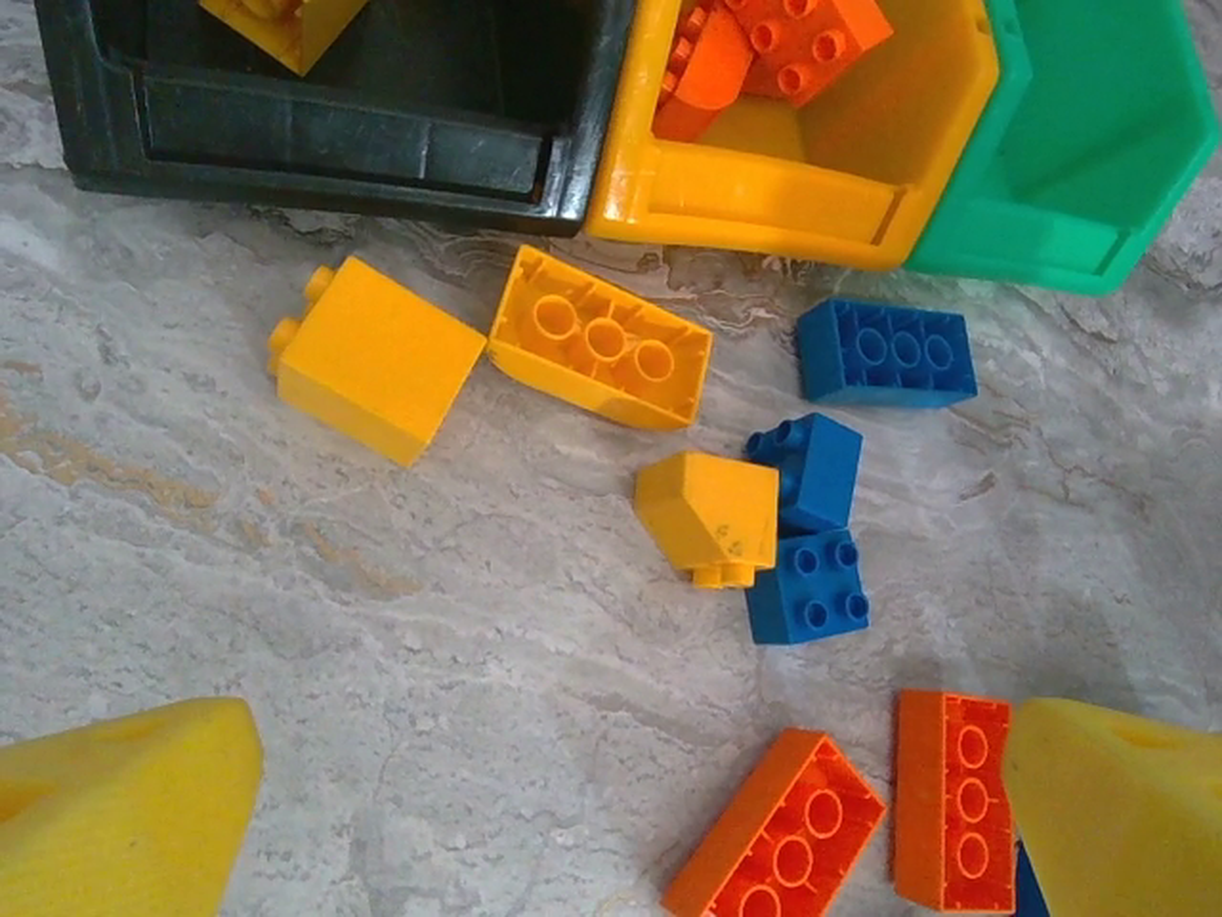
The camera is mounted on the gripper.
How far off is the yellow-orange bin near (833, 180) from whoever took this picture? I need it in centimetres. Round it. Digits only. 23
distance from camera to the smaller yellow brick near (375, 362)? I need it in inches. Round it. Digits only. 7
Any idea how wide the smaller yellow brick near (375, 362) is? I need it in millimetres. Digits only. 39
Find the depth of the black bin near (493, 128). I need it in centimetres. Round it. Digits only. 19
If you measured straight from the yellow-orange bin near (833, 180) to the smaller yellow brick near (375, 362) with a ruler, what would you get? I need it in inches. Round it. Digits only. 6
